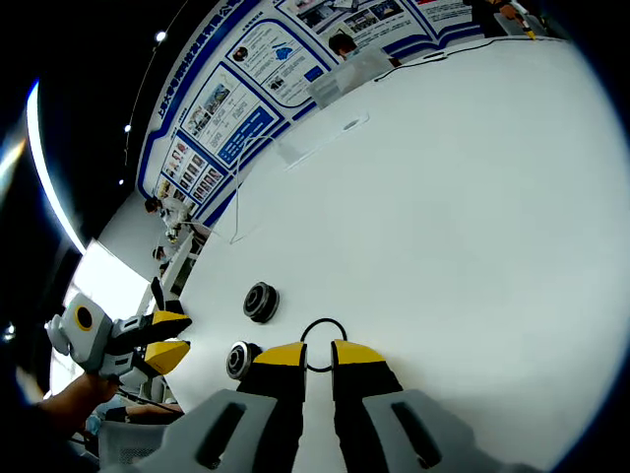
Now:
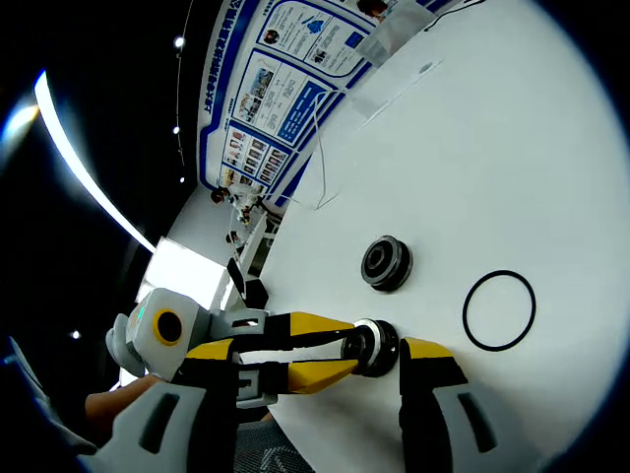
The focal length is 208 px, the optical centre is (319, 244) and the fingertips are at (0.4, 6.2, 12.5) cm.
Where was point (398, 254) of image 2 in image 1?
[265, 297]
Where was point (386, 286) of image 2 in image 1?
[258, 319]
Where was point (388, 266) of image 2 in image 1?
[258, 305]
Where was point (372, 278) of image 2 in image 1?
[248, 312]
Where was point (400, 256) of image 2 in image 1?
[267, 298]
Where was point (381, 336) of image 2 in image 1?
[248, 355]
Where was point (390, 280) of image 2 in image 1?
[259, 315]
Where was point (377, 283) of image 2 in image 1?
[251, 316]
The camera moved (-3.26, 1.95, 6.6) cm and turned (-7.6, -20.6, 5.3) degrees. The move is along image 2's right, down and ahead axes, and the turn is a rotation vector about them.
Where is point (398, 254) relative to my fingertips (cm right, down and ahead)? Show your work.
Match in image 1: (265, 297)
Lens distortion: too large to triangulate
Depth ~ 14.1 cm
Right of the camera ~ 5.6 cm
Down from the camera ~ 0.7 cm
Offset = (right, down, depth) - fingertips = (5.6, 0.7, 14.1) - (0.4, 6.2, 12.5) = (5.2, -5.5, 1.6) cm
Between the fingers? no
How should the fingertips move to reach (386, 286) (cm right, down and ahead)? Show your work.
Match in image 1: (258, 319)
Lens distortion: too large to triangulate
Depth ~ 14.9 cm
Right of the camera ~ 5.1 cm
Down from the camera ~ 3.1 cm
Offset = (right, down, depth) - fingertips = (5.1, 3.1, 14.9) - (0.4, 6.2, 12.5) = (4.7, -3.1, 2.4) cm
Between the fingers? no
